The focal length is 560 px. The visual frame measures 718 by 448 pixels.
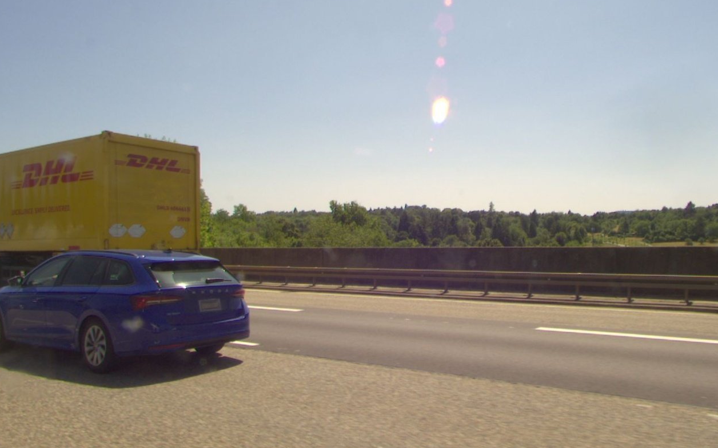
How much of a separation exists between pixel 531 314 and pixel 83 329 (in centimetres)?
893

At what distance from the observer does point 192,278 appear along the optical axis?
6772mm

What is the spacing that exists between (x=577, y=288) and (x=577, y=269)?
2.06 feet

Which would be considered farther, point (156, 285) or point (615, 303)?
point (615, 303)

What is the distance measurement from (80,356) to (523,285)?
1191 centimetres

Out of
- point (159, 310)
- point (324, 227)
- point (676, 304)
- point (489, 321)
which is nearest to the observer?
point (159, 310)

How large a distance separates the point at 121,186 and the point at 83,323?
6941mm

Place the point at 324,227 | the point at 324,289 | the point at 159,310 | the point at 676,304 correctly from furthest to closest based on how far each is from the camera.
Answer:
1. the point at 324,227
2. the point at 324,289
3. the point at 676,304
4. the point at 159,310

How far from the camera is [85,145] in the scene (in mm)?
13884

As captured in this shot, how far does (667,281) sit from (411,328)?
7.01 meters

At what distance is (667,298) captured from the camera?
13647 millimetres

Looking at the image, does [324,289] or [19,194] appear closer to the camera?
[19,194]

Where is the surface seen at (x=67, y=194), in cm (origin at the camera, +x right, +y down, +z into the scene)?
(-698, -66, 1435)

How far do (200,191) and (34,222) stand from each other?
4.29 meters

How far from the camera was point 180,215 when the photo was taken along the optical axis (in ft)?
48.2

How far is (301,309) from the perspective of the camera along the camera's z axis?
1388 cm

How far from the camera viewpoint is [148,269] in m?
6.77

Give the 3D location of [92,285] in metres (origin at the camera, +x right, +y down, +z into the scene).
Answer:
(-3.29, 0.75, 7.35)

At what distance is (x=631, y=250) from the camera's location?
14425 millimetres

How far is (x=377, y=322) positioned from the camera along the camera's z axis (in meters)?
11.4

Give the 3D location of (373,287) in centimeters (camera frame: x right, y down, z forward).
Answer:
(52, 204, 1866)

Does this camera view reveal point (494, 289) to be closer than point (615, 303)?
No

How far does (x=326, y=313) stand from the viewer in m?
13.1
